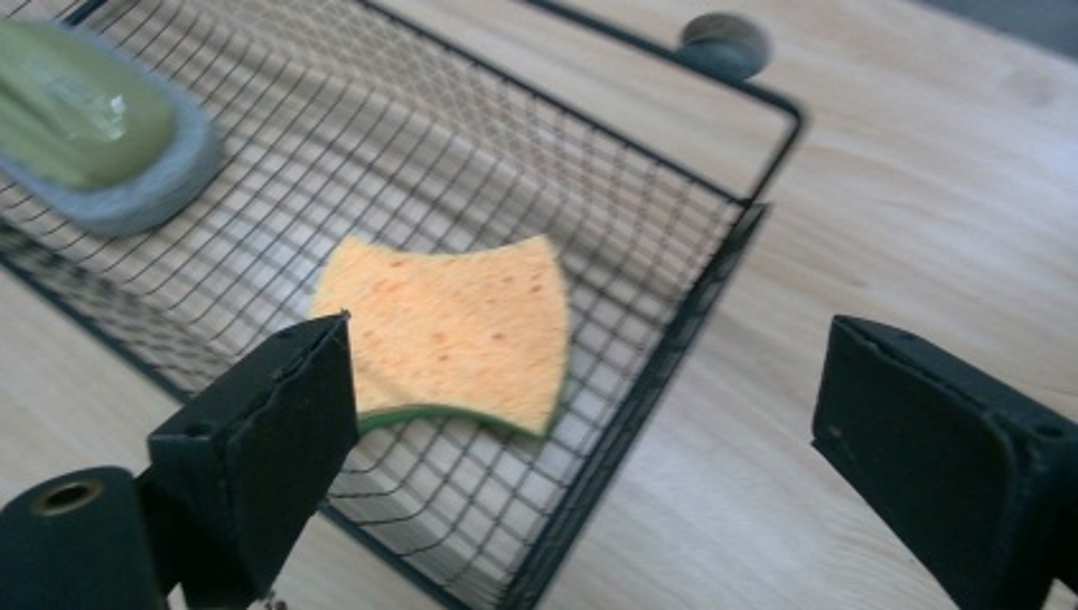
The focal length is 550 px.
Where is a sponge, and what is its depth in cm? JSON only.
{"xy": [110, 146], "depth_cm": 23.5}
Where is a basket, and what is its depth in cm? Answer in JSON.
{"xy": [397, 146], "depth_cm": 27.2}
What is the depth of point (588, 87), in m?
0.29
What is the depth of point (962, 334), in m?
0.23
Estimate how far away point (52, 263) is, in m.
0.25
